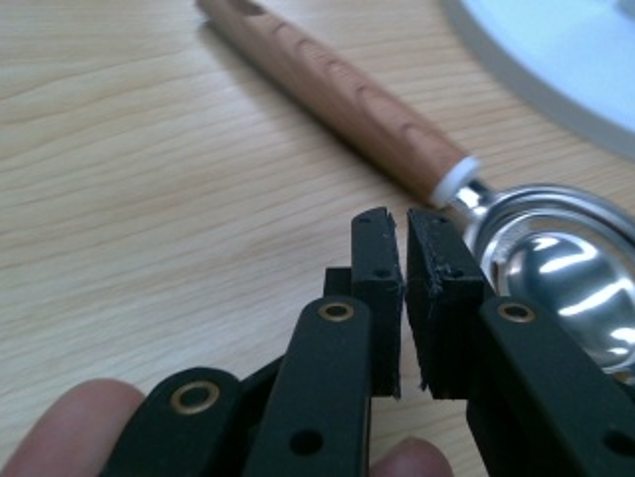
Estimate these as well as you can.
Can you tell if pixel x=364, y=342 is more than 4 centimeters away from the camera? yes
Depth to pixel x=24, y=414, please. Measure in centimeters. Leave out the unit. 9.8
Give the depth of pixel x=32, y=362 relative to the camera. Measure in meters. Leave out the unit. 0.103
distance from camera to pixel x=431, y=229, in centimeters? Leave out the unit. 9.1
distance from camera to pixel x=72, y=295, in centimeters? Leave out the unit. 11.2
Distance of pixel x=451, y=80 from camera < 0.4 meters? yes
